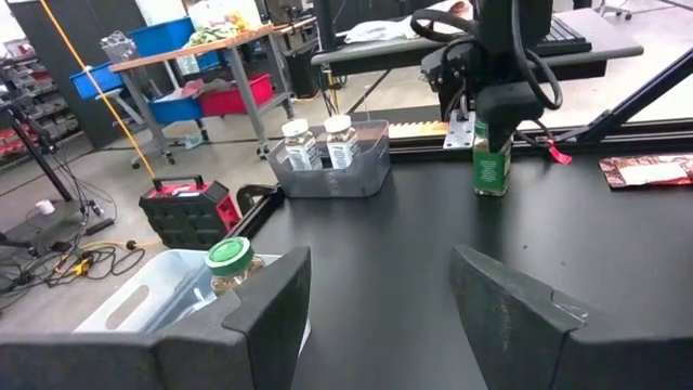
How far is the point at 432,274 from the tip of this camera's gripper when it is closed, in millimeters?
313

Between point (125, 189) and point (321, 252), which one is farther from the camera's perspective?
point (125, 189)

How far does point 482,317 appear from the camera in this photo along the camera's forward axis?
8.6 cm

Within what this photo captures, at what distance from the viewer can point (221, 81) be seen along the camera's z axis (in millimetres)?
3238

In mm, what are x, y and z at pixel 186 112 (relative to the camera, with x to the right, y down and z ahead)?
(-1544, -816, 3310)

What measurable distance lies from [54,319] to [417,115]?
2.93m

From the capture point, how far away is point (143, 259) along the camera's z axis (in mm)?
2192

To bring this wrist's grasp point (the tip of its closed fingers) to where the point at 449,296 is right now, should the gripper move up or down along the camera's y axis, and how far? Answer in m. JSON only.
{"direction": "down", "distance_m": 0.085}

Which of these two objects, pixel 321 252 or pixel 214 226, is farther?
pixel 214 226

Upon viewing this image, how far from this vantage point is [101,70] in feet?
10.61

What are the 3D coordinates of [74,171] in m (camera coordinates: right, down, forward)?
(-3.303, -0.317, 4.160)

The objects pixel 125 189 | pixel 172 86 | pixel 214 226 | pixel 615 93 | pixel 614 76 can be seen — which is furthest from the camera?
pixel 172 86

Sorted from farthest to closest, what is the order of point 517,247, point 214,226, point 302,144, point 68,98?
1. point 68,98
2. point 214,226
3. point 302,144
4. point 517,247

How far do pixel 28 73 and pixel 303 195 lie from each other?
244.95 inches

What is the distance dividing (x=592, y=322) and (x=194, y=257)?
411mm

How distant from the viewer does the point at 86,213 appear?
2.88 m

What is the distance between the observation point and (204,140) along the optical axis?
391.7cm

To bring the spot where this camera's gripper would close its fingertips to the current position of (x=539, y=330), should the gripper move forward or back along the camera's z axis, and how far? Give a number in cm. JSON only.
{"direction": "back", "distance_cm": 4.5}

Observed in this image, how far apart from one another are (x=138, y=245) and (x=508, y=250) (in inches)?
101.00

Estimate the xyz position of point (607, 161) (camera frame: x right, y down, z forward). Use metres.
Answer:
(0.376, -0.053, 0.505)

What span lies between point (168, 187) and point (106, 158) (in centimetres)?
303.5

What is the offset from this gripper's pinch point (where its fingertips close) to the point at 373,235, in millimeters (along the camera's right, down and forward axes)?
(22, 33, 379)

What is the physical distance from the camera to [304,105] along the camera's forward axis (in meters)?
4.00

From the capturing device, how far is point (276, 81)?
11.381 feet

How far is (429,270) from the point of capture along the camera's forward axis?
16.07 inches

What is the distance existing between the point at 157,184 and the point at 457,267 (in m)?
2.26
